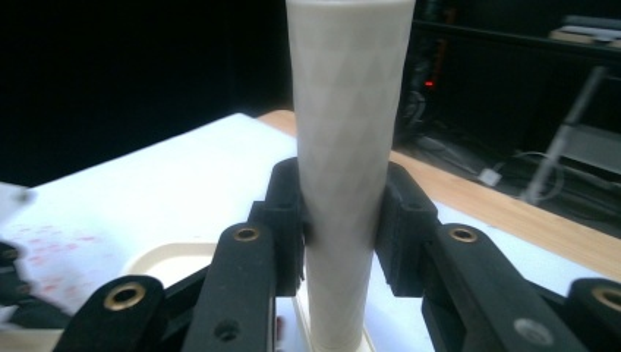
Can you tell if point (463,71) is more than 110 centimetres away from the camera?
Yes
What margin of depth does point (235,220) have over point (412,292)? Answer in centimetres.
23.2 centimetres behind.
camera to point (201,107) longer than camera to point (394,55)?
Yes
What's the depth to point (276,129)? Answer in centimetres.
About 48.1 centimetres.
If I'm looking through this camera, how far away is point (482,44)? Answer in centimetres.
Roughly 90.0 centimetres.
